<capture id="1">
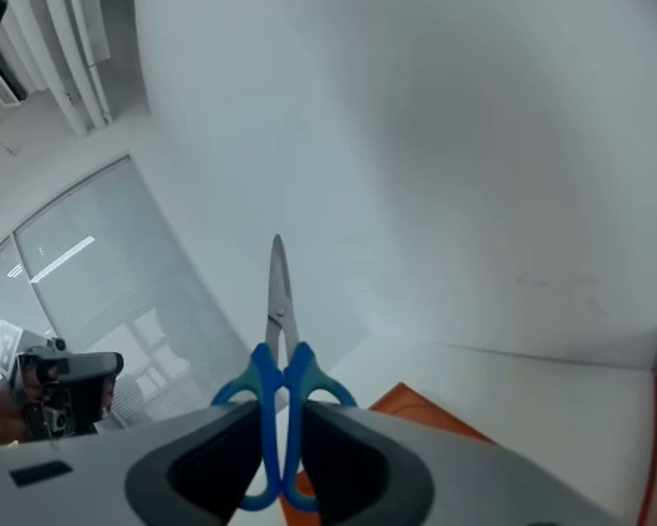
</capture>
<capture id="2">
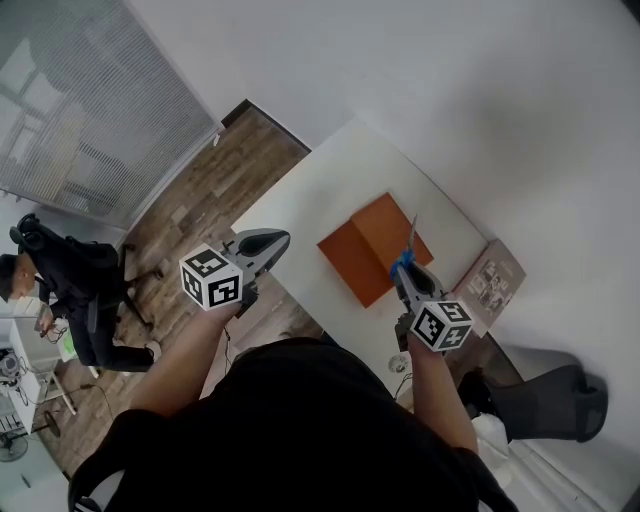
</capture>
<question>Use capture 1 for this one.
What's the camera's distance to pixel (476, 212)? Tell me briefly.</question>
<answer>The camera depth at pixel (476, 212) is 0.291 meters.</answer>
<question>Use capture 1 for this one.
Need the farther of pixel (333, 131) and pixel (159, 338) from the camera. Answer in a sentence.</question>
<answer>Seen from the camera, of pixel (333, 131) and pixel (159, 338) the further one is pixel (159, 338).</answer>
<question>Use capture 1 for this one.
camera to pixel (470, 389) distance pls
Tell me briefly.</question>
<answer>The picture puts pixel (470, 389) at a depth of 0.322 meters.</answer>
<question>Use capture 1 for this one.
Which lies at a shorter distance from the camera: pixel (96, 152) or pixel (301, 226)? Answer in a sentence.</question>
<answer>When pixel (96, 152) and pixel (301, 226) are compared by distance to the camera, the closer is pixel (301, 226).</answer>
